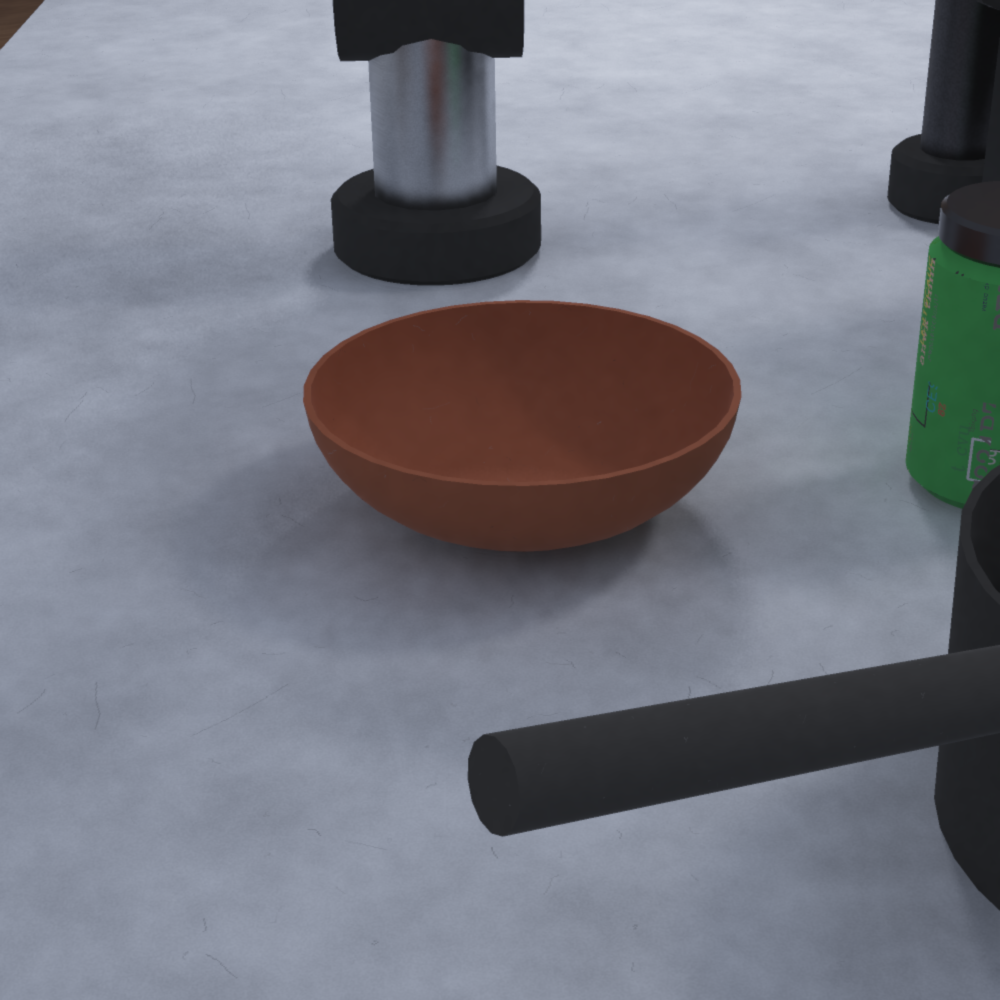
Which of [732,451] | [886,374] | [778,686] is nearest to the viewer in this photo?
[778,686]

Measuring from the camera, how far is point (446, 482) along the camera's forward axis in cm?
62.5

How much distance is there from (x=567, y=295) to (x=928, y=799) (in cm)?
43.5

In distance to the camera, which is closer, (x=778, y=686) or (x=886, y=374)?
(x=778, y=686)

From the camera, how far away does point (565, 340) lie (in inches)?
30.39

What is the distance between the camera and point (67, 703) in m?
0.600

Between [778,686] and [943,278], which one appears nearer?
[778,686]

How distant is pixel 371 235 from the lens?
3.043 ft

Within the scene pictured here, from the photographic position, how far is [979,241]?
25.88 inches

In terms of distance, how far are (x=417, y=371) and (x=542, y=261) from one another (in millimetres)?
223

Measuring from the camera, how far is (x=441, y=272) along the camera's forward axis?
0.927 m

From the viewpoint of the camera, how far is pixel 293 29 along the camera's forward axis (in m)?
1.438

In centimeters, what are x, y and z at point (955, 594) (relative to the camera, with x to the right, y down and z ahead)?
(13.3, 2.8, 50.9)

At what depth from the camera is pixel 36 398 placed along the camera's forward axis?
0.817 m

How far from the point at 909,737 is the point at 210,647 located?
0.955ft

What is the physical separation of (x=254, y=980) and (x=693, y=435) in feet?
1.057

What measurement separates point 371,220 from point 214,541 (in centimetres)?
28.7

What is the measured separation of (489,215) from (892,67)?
51.5cm

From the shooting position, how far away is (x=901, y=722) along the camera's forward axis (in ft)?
1.370

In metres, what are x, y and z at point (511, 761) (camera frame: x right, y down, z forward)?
(0.002, 0.055, 0.365)

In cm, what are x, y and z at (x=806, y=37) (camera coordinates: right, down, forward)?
(24.4, -36.9, 139.1)

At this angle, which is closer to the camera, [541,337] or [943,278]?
[943,278]

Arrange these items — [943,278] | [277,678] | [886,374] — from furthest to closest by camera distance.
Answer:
[886,374]
[943,278]
[277,678]
